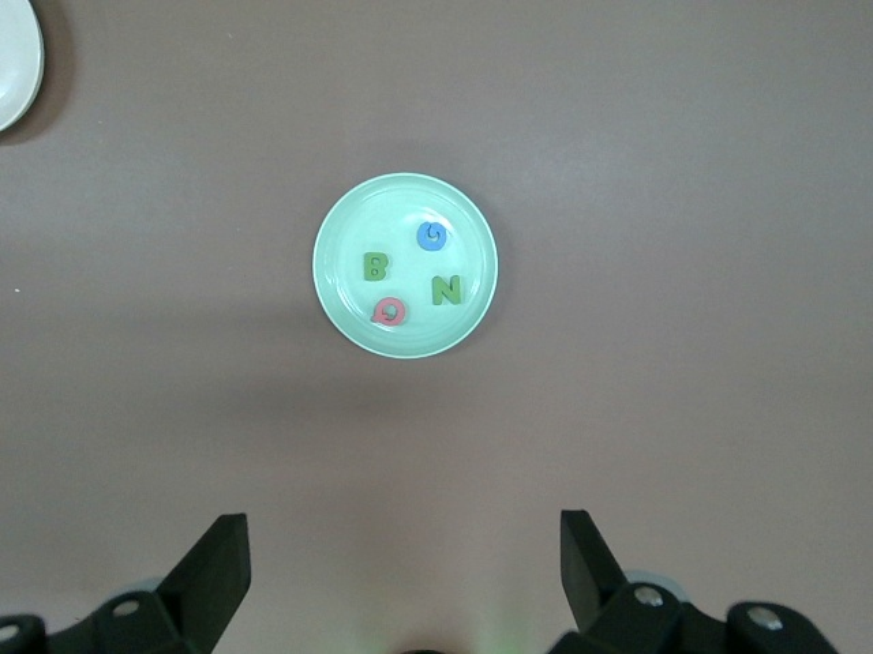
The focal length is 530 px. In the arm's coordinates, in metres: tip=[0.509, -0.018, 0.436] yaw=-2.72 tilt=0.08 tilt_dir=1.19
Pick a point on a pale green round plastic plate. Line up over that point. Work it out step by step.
Pale green round plastic plate: pixel (404, 258)
Spot straight below the gripper: (446, 317)
Offset right in the image ≈ -0.046 m
Offset up in the image ≈ 0.066 m
Image right, in the arm's axes = (cos(yaw), sin(yaw)) = (cos(-2.72), sin(-2.72)) = (-0.912, -0.409)
Image up, in the arm's axes = (-sin(yaw), cos(yaw)) = (0.409, -0.912)
Move = offset right × image right + offset up × image up = -0.046 × (-0.912, -0.409) + 0.066 × (0.409, -0.912) = (0.069, -0.041) m
New position = tip + move = (0.509, -0.018) + (0.069, -0.041) = (0.578, -0.059) m
Distance to move = √(0.069² + (-0.041)²) = 0.080 m
Lined up to begin with (within 0.02 m)? 0.080 ≥ 0.02, so no
